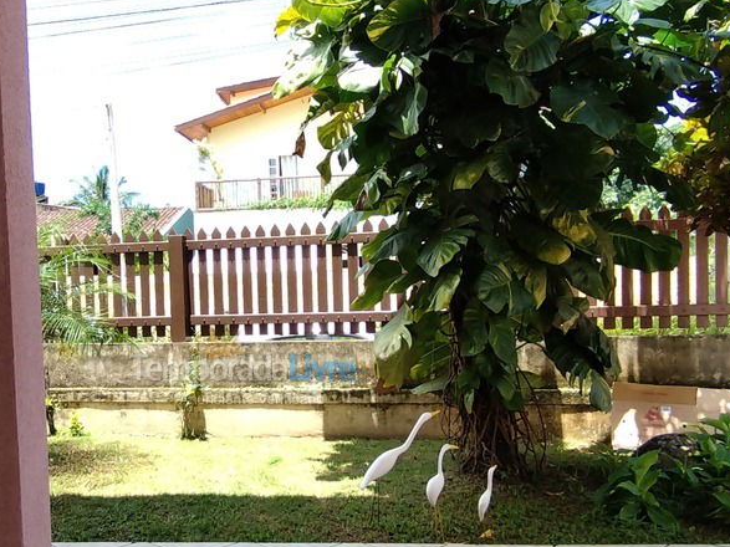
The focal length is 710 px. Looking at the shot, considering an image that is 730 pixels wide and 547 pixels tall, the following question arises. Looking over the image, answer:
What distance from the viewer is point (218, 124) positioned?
19.8 m

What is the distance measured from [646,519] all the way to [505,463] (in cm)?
77

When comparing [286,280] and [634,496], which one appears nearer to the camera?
[634,496]

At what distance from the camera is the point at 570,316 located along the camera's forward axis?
13.0 ft

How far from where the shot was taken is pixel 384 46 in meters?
3.58

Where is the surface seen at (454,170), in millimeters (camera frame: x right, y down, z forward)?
(416, -502, 3649)

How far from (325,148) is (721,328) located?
3.13 meters

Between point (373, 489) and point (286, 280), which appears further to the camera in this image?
point (286, 280)

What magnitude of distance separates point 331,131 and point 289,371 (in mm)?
2251

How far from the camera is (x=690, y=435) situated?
14.2 ft

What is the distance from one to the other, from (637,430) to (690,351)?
0.69m

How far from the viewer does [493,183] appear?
3.81 m

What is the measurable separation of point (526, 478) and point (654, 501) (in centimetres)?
72

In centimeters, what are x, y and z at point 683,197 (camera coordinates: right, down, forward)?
(171, -41, 426)

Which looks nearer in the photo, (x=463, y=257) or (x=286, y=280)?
(x=463, y=257)

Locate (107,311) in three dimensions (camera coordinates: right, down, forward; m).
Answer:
(-2.25, 0.33, 5.89)

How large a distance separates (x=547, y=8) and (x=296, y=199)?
14854 millimetres

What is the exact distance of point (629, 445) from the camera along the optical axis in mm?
5047

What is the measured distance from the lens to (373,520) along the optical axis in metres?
3.57

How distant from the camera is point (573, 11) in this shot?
3.53 meters

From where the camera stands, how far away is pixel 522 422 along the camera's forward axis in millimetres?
4236
